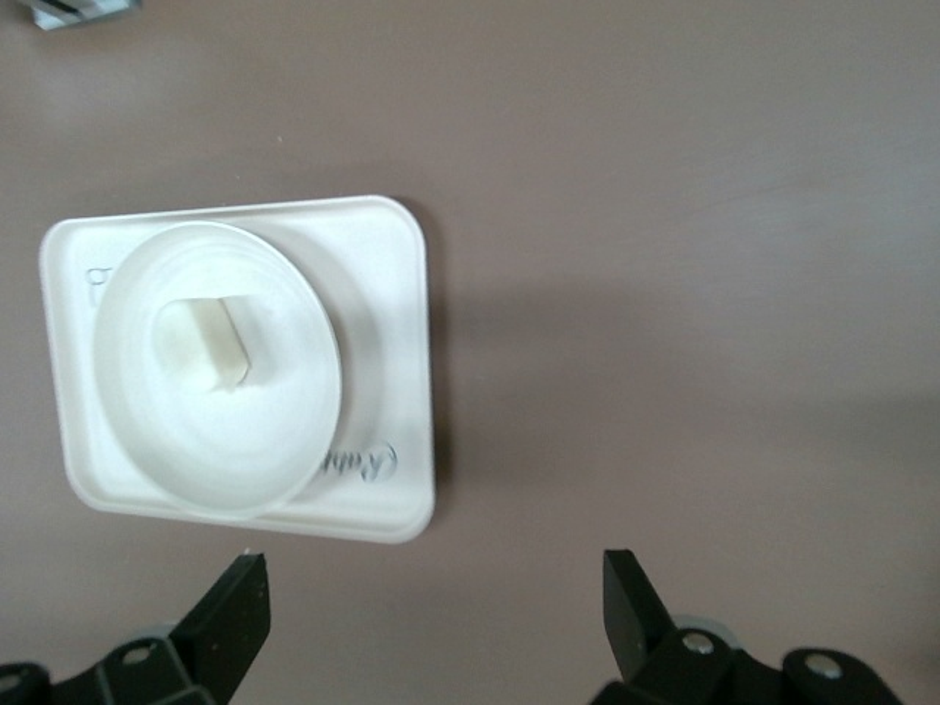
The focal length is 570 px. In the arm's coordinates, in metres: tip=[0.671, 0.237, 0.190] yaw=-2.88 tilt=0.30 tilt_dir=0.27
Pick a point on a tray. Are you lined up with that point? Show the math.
Tray: at (391, 294)
Where the gripper would land: (547, 415)
Error right in the picture ≈ -0.097 m
Error up in the picture ≈ 0.075 m
Picture right, in the arm's axes = (cos(yaw), sin(yaw)) = (cos(-2.88), sin(-2.88)) = (-0.966, -0.259)
Picture up, in the arm's axes = (-sin(yaw), cos(yaw)) = (0.259, -0.966)
Move = error right · picture right + error up · picture up = -0.097 · (-0.966, -0.259) + 0.075 · (0.259, -0.966) = (0.113, -0.047) m
Target = tip + move = (0.671, 0.237) + (0.113, -0.047) = (0.784, 0.190) m
Distance to move = √(0.113² + (-0.047)²) = 0.122 m
Lined up (within 0.02 m)? 0.122 ≥ 0.02, so no
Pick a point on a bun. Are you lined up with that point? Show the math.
Bun: at (206, 347)
Where the gripper would land: (547, 415)
Error right in the picture ≈ -0.224 m
Error up in the picture ≈ 0.040 m
Picture right, in the arm's axes = (cos(yaw), sin(yaw)) = (cos(-2.88), sin(-2.88)) = (-0.966, -0.259)
Picture up, in the arm's axes = (-sin(yaw), cos(yaw)) = (0.259, -0.966)
Move = error right · picture right + error up · picture up = -0.224 · (-0.966, -0.259) + 0.040 · (0.259, -0.966) = (0.227, 0.019) m
Target = tip + move = (0.671, 0.237) + (0.227, 0.019) = (0.898, 0.256) m
Distance to move = √(0.227² + 0.019²) = 0.228 m
Lined up (within 0.02 m)? 0.228 ≥ 0.02, so no
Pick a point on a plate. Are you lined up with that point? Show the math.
Plate: at (287, 413)
Where the gripper would land: (547, 415)
Error right in the picture ≈ -0.177 m
Error up in the picture ≈ -0.005 m
Picture right, in the arm's axes = (cos(yaw), sin(yaw)) = (cos(-2.88), sin(-2.88)) = (-0.966, -0.259)
Picture up, in the arm's axes = (-sin(yaw), cos(yaw)) = (0.259, -0.966)
Move = error right · picture right + error up · picture up = -0.177 · (-0.966, -0.259) + (-0.005) · (0.259, -0.966) = (0.170, 0.051) m
Target = tip + move = (0.671, 0.237) + (0.170, 0.051) = (0.841, 0.288) m
Distance to move = √(0.170² + 0.051²) = 0.177 m
Lined up (within 0.02 m)? 0.177 ≥ 0.02, so no
